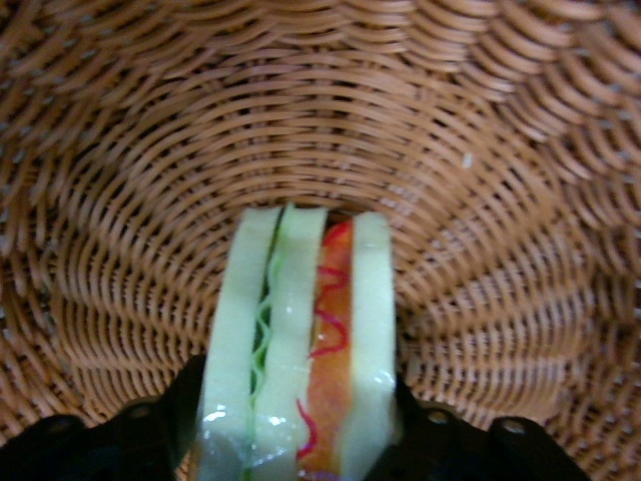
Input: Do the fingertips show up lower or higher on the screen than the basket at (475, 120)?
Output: lower
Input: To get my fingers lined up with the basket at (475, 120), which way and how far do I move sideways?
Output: right: 58 mm
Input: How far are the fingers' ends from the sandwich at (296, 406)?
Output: 63 mm
